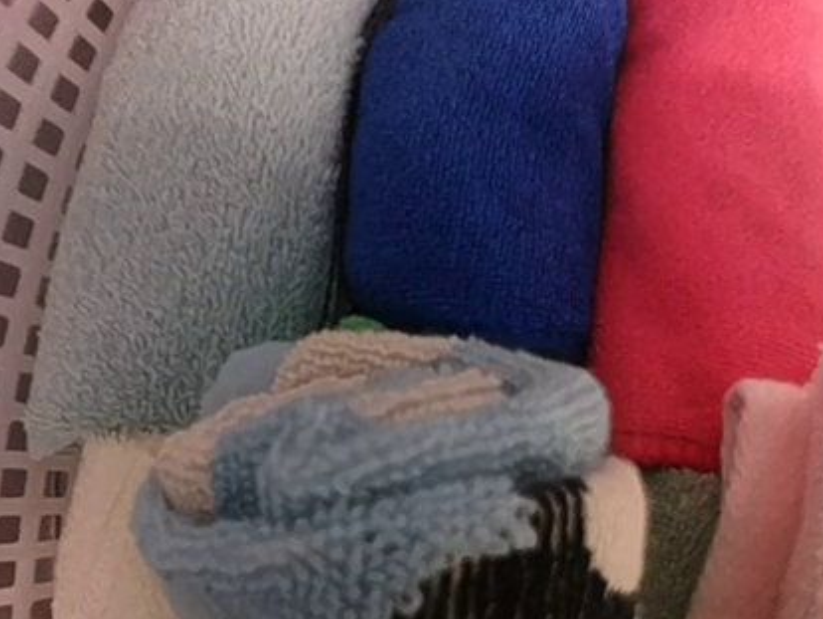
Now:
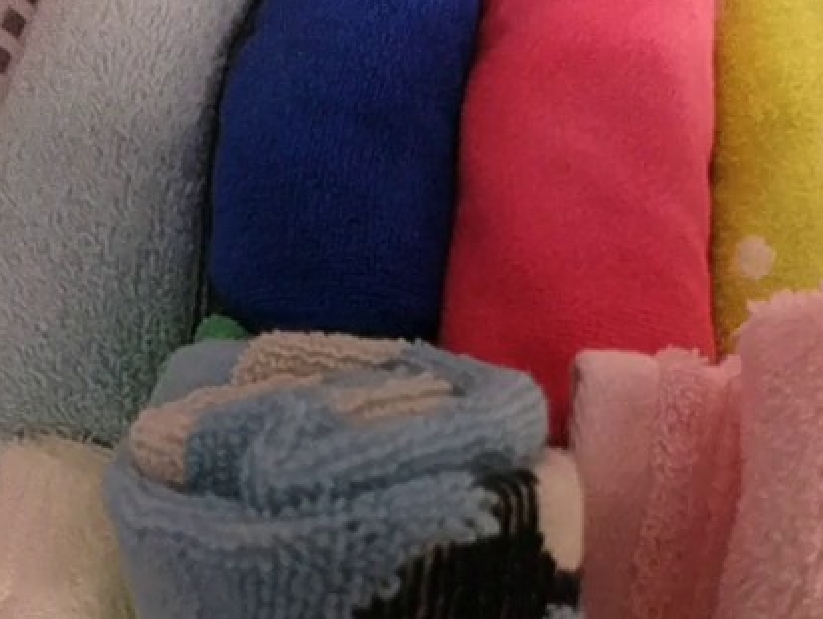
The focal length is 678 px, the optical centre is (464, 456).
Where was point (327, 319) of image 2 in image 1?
[494, 331]
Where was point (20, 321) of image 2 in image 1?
[130, 306]
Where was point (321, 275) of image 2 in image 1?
[484, 281]
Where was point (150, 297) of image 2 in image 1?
[279, 290]
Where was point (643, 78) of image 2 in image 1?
[796, 108]
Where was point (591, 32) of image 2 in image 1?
[747, 56]
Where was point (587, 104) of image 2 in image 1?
[746, 129]
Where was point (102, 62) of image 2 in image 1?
[236, 29]
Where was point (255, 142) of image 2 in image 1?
[412, 132]
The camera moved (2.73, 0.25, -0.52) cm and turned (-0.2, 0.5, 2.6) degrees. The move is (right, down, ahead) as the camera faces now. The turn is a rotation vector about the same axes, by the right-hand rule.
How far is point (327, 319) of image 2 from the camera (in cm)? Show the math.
Match in image 1: (494, 331)
Lens distortion: small
Without the rotation = (494, 331) rotated by (0.2, -0.5, -2.6) degrees = (482, 327)
Shift in x = 482 - 327 = 155 px
Pixels from centre = 482 - 464 = 18 px
Depth = (focal length * move right - pixels from centre * move ahead) / shift = (678 * 2.73 - 18 * (-0.52)) / 155 = (1850.94 - (-9.36)) / 155 = 1860.3 / 155 = 12.0 cm
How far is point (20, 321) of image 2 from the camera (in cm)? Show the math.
Match in image 1: (130, 306)
Lens distortion: too large to triangulate
Depth by eye: about 11.7 cm
